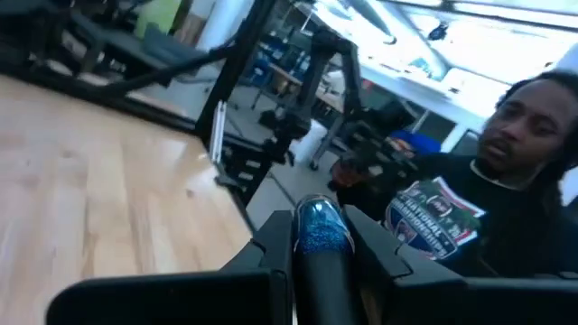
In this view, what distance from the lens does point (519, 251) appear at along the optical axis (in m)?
0.595

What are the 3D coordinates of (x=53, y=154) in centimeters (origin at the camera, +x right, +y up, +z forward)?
(-31.4, 1.4, 38.2)

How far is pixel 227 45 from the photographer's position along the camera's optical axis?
64.1cm

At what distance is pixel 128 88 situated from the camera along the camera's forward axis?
595mm

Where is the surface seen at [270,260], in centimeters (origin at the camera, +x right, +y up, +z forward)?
(-0.5, -2.1, 6.5)

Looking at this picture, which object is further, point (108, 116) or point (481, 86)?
point (481, 86)

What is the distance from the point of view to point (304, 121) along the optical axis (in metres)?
0.808

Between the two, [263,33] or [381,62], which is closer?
[263,33]

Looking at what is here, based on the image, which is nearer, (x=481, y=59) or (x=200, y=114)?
(x=200, y=114)

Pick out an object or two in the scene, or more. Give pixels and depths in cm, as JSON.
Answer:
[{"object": "person", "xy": [470, 208], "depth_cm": 66.6}, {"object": "blue glitter bottle", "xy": [318, 225], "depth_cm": 8.5}]

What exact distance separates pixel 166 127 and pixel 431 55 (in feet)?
15.226

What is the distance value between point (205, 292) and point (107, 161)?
1.570 ft

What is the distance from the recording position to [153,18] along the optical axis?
1.014m

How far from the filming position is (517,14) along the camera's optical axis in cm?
346.0

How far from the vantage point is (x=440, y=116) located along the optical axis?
13.369 feet

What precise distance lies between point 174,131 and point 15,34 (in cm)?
29.8

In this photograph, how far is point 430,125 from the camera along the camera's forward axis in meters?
4.127

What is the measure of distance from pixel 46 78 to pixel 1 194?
32.6 cm
